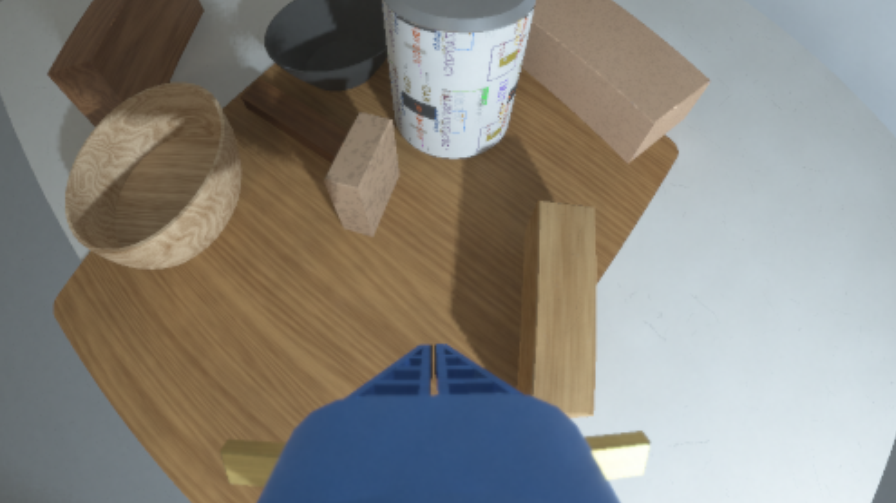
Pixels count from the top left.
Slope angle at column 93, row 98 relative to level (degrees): 90
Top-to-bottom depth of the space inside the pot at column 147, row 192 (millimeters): 46
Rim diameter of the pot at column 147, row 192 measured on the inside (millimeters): 114
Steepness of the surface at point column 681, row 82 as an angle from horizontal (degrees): 0
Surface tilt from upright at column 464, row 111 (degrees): 0
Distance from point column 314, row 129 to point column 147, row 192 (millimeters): 126
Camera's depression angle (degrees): 68
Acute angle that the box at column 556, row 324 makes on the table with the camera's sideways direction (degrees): 85
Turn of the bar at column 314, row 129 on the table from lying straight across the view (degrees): 37
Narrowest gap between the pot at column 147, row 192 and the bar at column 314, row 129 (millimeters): 25
